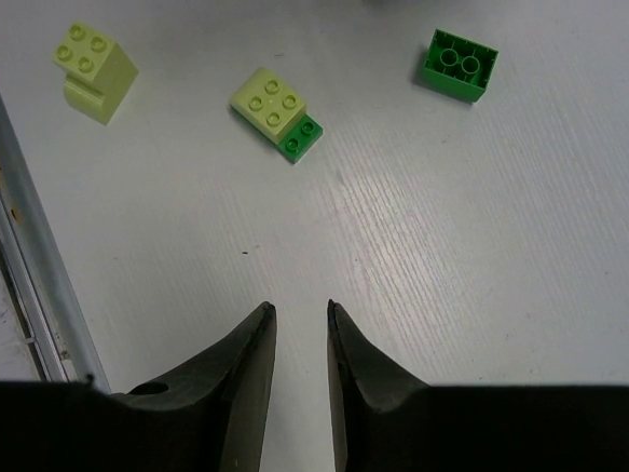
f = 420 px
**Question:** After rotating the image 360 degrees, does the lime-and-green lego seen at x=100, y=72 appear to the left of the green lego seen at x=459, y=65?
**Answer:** Yes.

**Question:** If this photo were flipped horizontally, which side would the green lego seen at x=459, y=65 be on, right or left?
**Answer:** Left.

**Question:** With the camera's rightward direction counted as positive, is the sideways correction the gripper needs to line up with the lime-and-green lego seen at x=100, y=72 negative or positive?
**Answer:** Negative.

